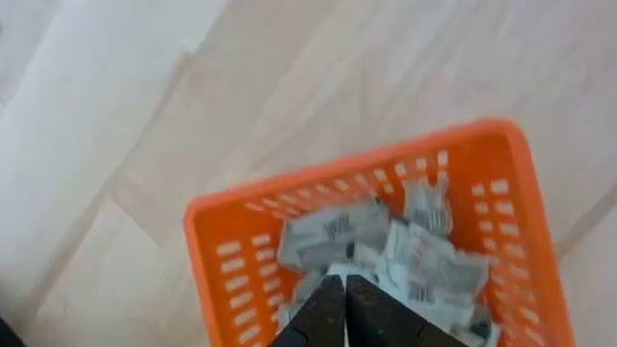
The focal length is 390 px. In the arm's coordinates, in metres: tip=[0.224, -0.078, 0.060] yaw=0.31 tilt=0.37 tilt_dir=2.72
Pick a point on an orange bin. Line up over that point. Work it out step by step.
Orange bin: at (278, 198)
Going straight down, the gripper lands at: (365, 252)
Gap right in the image ≈ -0.029 m
Gap up in the image ≈ 0.023 m
Image right, in the arm's axes = (cos(yaw), sin(yaw)) = (cos(0.31), sin(0.31)) = (0.952, 0.305)
Image up, in the arm's axes = (-sin(yaw), cos(yaw)) = (-0.305, 0.952)
Move = gap right × image right + gap up × image up = -0.029 × (0.952, 0.305) + 0.023 × (-0.305, 0.952) = (-0.035, 0.013) m
Goal = tip + move = (0.224, -0.078) + (-0.035, 0.013) = (0.189, -0.065) m
Distance to move = √((-0.035)² + 0.013²) = 0.037 m
Lined up before moving (within 0.02 m)? 0.037 ≥ 0.02, so no
